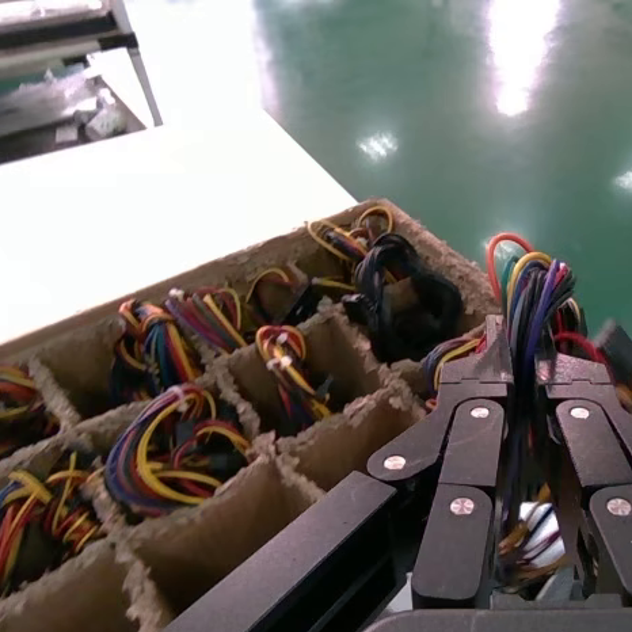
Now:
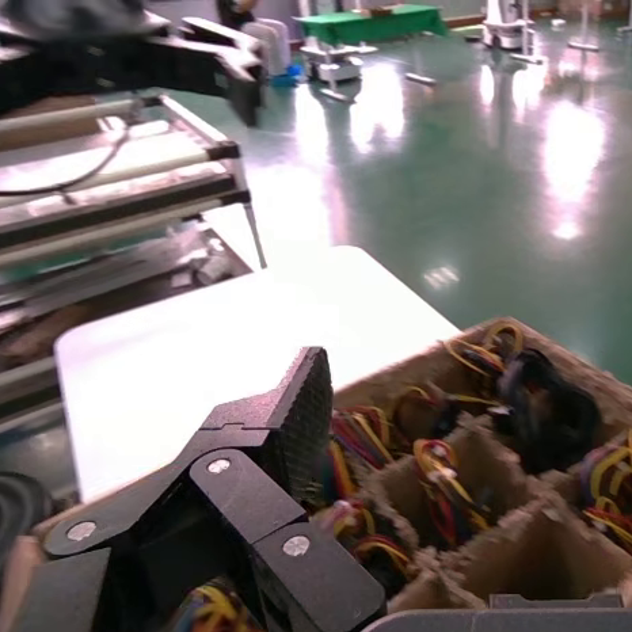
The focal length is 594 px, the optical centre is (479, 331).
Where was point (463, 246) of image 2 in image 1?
[396, 114]
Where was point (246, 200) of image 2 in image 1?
[132, 44]
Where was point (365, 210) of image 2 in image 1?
[289, 66]
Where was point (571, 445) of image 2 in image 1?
[431, 335]
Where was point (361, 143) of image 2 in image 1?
out of view
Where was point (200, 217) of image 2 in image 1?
[85, 62]
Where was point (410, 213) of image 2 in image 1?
[337, 74]
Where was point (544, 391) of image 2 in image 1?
[407, 279]
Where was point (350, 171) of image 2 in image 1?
[273, 19]
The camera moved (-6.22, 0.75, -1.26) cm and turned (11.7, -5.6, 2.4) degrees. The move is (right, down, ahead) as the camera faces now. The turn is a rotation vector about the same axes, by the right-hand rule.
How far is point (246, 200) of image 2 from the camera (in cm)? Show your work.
Same point in image 1: (132, 44)
Lens distortion: small
With the camera's turn undone = (132, 44) rotated by (-11.7, 5.6, -2.4) degrees = (218, 203)
Disparity in x = 218 - 246 = -28 px
Pixels from centre = 218 - 479 = -261 px
Depth = (focal length × move right - pixels from centre × move ahead) / disparity = (594 × (-6.22) - (-261) × (-1.26)) / (-28) = (-3694.68 - 328.86) / (-28) = -4023.54 / (-28) = 143.7 cm
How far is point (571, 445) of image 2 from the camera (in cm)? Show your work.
Same point in image 1: (431, 335)
Lens distortion: small
With the camera's turn undone = (431, 335) rotated by (-11.7, 5.6, -2.4) degrees = (492, 459)
Disparity in x = 492 - 571 = -79 px
Pixels from centre = 492 - 479 = 13 px
Depth = (focal length × move right - pixels from centre × move ahead) / disparity = (594 × (-6.22) - 13 × (-1.26)) / (-79) = (-3694.68 - (-16.38)) / (-79) = -3678.3 / (-79) = 46.6 cm
